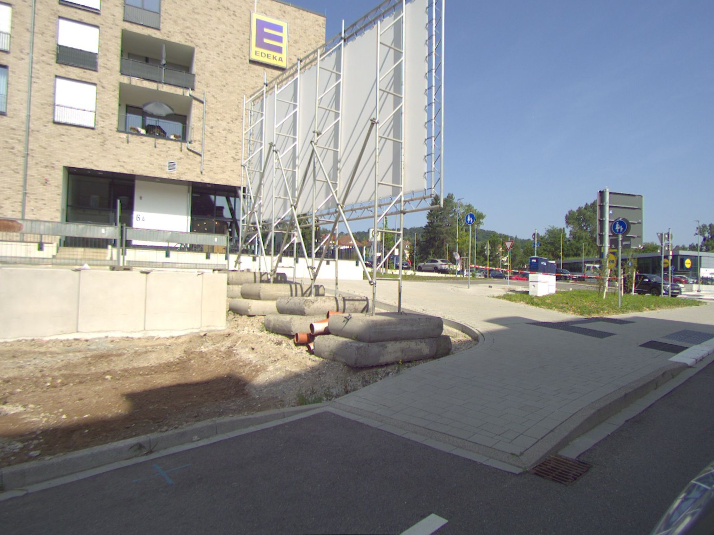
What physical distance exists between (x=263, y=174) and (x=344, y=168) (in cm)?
213

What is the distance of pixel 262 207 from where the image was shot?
10798 millimetres

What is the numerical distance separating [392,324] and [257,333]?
8.66ft

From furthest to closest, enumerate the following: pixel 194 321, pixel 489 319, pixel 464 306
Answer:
1. pixel 464 306
2. pixel 489 319
3. pixel 194 321

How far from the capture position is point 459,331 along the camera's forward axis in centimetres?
905

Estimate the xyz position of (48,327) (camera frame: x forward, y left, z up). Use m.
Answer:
(6.64, 4.68, -0.87)

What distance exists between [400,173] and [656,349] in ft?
17.2

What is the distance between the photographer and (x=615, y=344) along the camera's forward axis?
7.76 m

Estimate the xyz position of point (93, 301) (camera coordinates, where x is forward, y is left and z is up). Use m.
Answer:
(7.04, 4.23, -0.52)

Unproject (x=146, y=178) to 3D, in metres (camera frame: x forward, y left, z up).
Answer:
(26.76, 12.85, 5.22)

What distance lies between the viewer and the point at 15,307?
6374 millimetres

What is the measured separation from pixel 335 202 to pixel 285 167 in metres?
1.64

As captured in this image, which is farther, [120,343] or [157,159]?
[157,159]

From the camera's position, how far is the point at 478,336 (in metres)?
8.43

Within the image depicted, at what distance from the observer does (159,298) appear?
7.72 meters

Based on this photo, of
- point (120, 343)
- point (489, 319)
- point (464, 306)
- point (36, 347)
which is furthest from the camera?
point (464, 306)

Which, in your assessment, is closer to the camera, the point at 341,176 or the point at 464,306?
the point at 341,176

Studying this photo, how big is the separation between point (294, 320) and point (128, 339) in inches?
107

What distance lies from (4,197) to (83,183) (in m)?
11.5

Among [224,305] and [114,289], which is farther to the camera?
[224,305]

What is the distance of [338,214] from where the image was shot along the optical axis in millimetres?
8308

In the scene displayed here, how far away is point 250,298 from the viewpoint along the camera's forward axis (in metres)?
8.55

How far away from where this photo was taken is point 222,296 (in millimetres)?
8499
